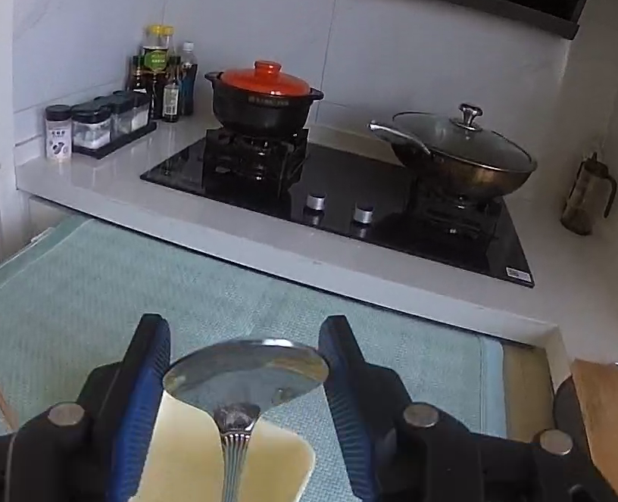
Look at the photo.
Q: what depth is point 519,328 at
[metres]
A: 0.676 metres, roughly.
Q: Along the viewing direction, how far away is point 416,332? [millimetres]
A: Close to 683 millimetres.
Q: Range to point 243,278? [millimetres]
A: Estimated at 718 millimetres.
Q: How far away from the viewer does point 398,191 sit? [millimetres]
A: It's 989 millimetres away.
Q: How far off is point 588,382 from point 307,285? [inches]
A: I get 17.7 inches.
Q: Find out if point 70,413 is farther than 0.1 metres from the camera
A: nope
